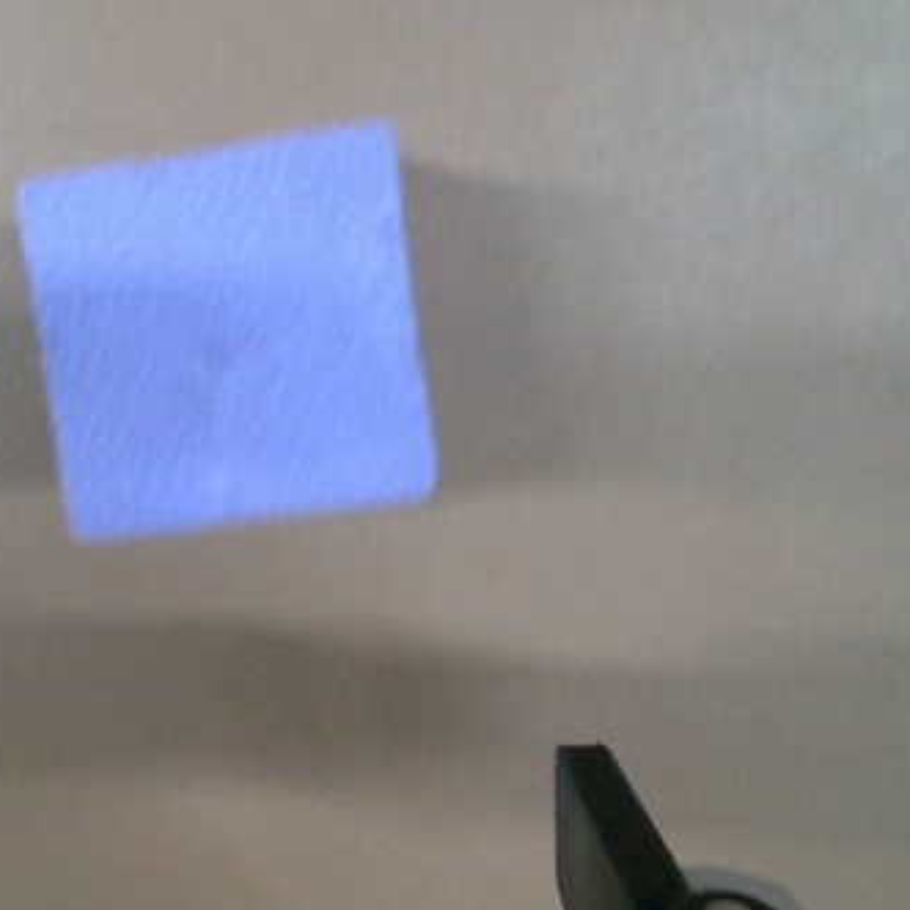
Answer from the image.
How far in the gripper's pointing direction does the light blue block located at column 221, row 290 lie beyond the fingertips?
Around 1.1 cm
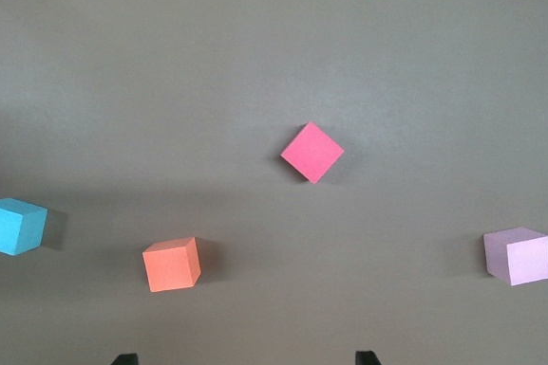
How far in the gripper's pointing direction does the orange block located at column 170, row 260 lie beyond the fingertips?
Around 34.4 cm
